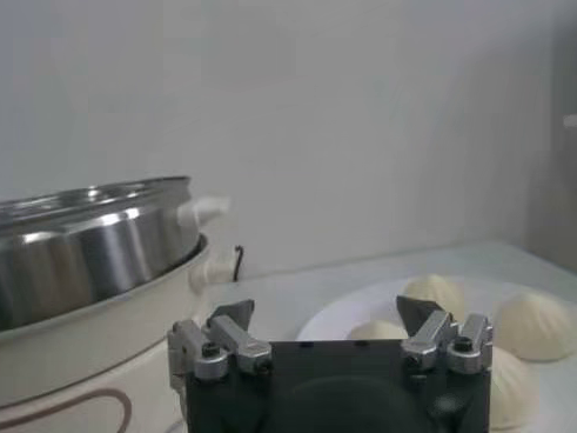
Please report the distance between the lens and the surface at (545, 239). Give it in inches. 30 inches.
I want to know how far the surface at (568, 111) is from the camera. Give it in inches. 29 inches.
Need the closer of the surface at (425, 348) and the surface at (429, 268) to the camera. The surface at (425, 348).
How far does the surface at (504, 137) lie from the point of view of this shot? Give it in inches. 29 inches.
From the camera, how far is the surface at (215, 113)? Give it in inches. 27 inches.
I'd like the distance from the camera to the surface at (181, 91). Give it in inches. 27 inches.
